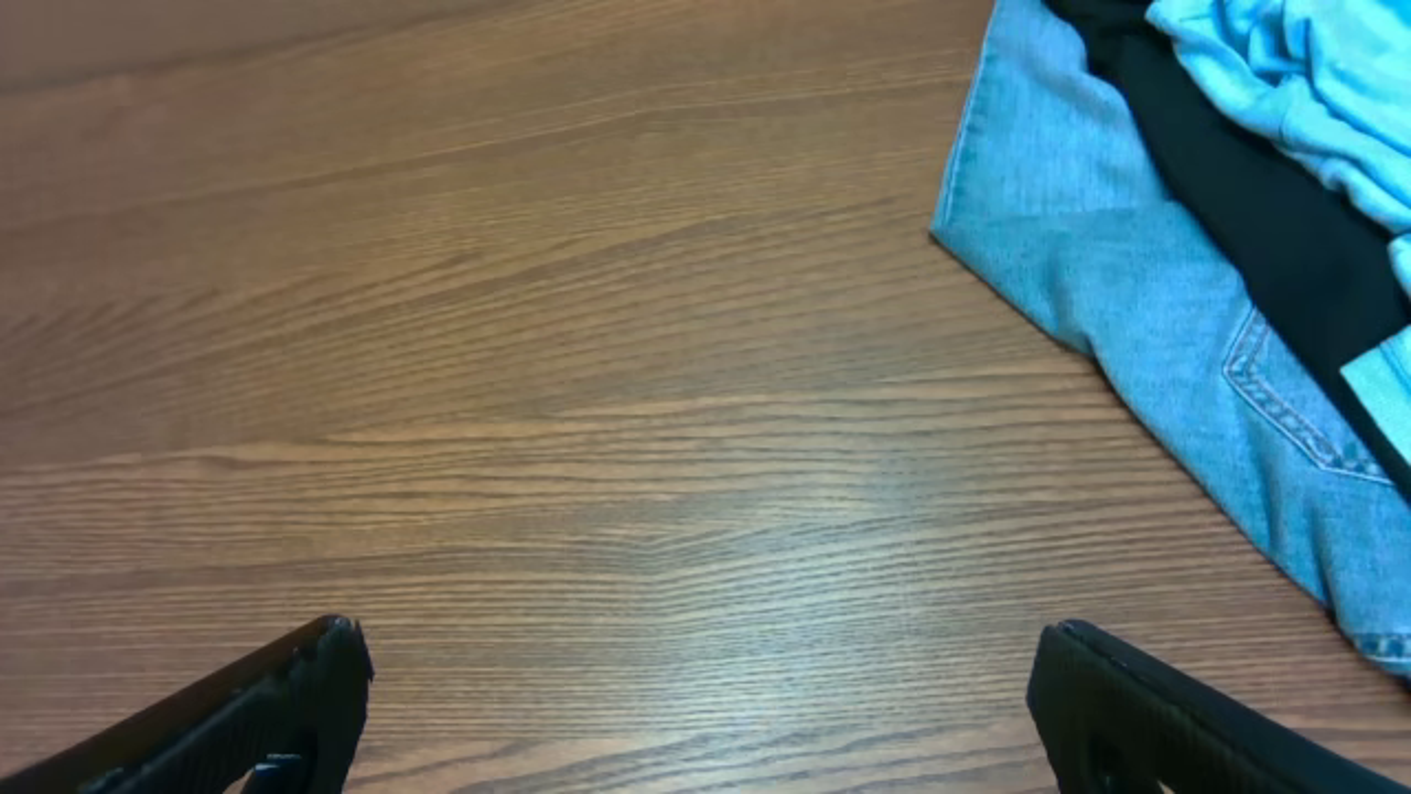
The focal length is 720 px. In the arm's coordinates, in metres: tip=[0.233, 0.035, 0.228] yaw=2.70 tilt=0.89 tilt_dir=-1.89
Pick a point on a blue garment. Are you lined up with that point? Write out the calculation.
Blue garment: at (1061, 219)
Where the gripper would land if lowered straight down: (784, 713)
Gap right in the picture ~ 0.158 m
Gap up in the picture ~ 0.237 m
Picture right, in the arm's axes = (cos(yaw), sin(yaw)) = (cos(2.70), sin(2.70)) = (-0.904, 0.427)
Picture up, in the arm's axes = (-sin(yaw), cos(yaw)) = (-0.427, -0.904)
Move = gap right * picture right + gap up * picture up = 0.158 * (-0.904, 0.427) + 0.237 * (-0.427, -0.904) = (-0.244, -0.147) m
New position = tip + move = (0.233, 0.035) + (-0.244, -0.147) = (-0.011, -0.112) m
Length of the move = sqrt((-0.244)**2 + (-0.147)**2) = 0.285 m
Lined up (within 0.02 m)? 0.285 >= 0.02, so no
